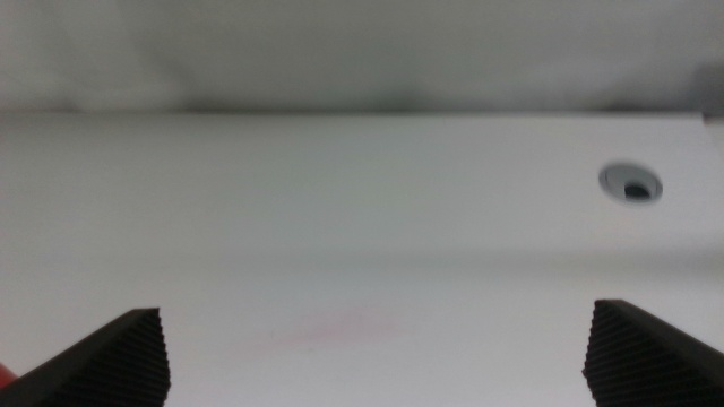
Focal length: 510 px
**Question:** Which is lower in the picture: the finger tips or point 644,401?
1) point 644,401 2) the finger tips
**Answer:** 1)

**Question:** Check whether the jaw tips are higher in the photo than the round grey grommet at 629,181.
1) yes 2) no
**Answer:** 2)

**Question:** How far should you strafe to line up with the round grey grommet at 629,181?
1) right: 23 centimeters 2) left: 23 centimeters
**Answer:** 1)

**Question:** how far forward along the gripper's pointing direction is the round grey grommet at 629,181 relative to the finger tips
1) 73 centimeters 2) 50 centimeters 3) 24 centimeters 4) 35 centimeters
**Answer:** 4)

